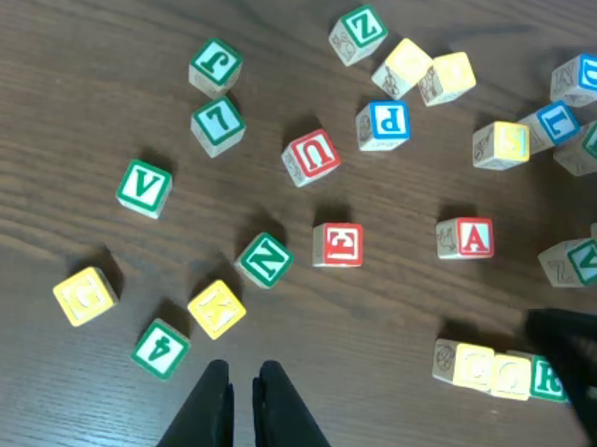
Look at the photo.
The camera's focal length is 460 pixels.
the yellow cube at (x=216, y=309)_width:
3.0 centimeters
